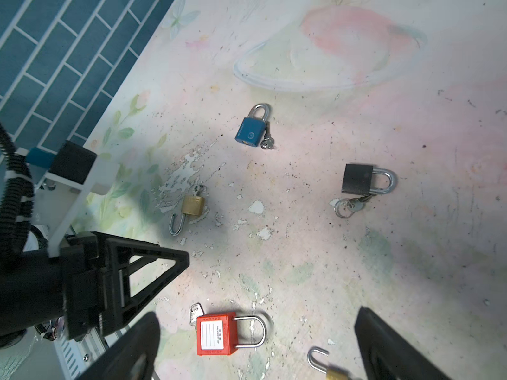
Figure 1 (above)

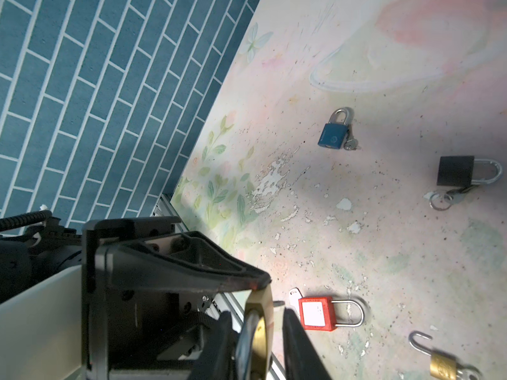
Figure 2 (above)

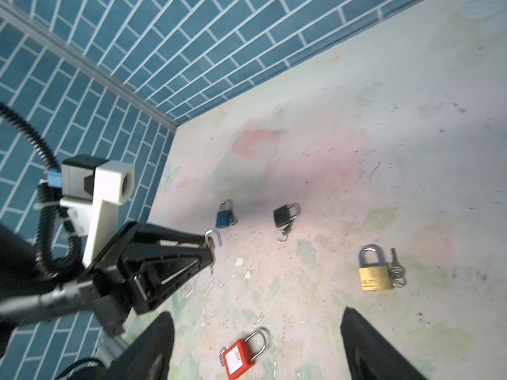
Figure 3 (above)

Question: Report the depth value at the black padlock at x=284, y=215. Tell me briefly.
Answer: 386 millimeters from the camera.

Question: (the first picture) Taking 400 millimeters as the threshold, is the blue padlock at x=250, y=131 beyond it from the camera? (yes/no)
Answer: no

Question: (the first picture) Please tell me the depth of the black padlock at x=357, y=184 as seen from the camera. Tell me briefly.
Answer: 236 millimeters, roughly.

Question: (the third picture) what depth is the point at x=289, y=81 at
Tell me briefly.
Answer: Maybe 535 millimeters.

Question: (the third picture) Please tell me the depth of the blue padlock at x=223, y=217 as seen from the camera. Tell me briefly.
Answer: Approximately 489 millimeters.

